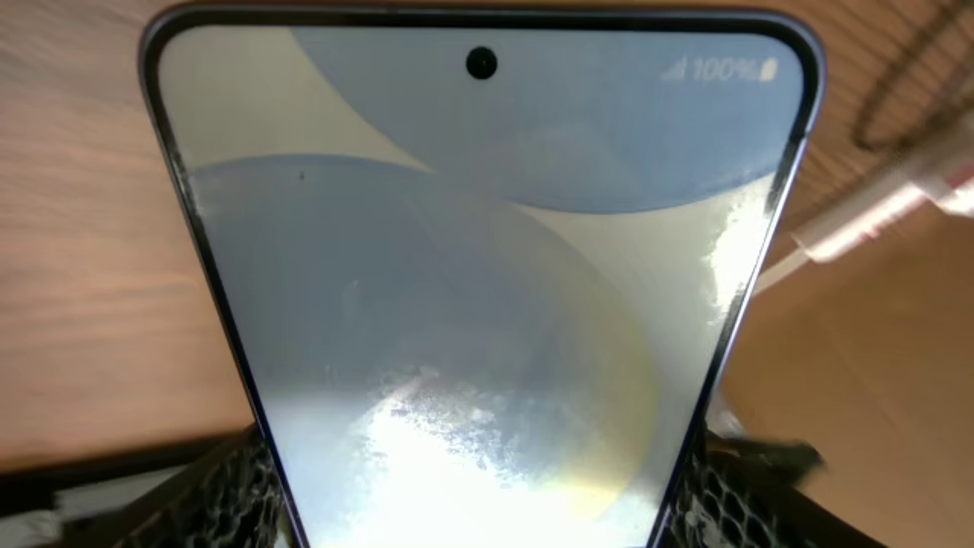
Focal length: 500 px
1. Compute the distance between the fingertips and the phone at column 481, row 181. [meters] Answer in JSON.
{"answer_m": 0.057}
